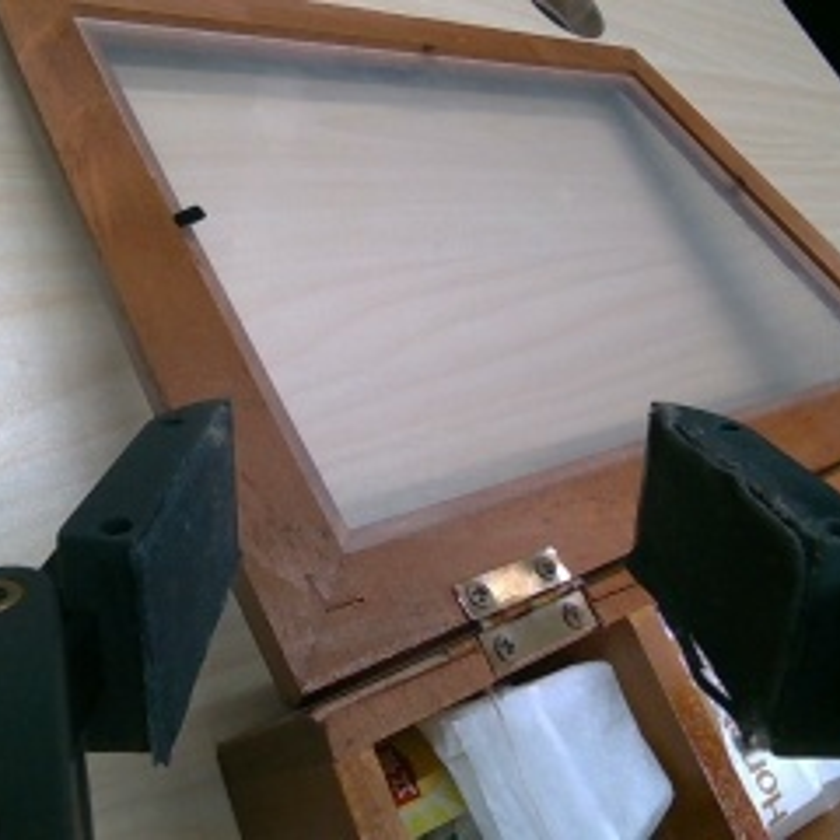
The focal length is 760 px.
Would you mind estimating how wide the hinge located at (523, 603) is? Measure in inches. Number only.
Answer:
0.6
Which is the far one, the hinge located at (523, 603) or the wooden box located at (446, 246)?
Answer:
wooden box
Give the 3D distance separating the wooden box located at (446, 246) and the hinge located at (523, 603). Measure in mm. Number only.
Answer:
139
